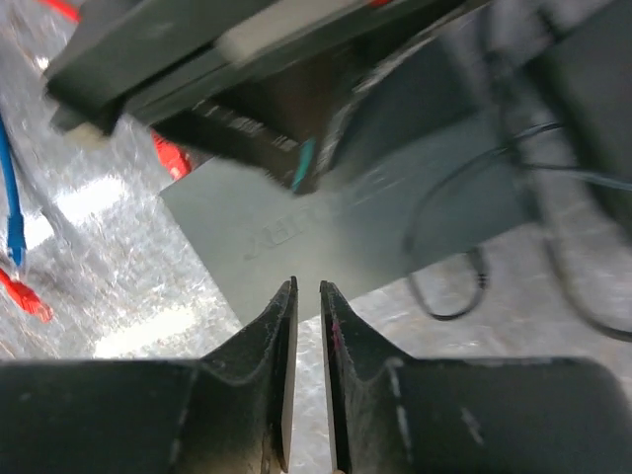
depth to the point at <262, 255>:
20.5 cm.
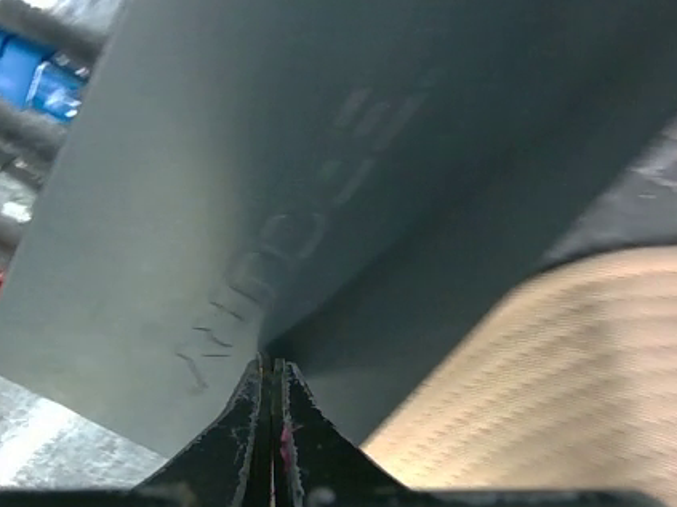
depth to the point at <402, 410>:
17.6 cm.
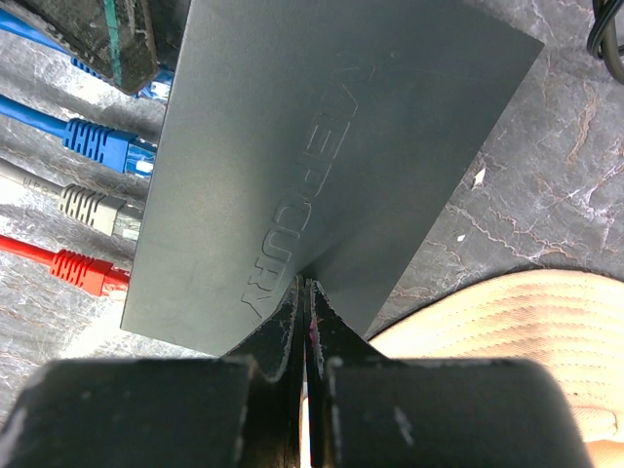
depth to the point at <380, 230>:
14.1 cm.
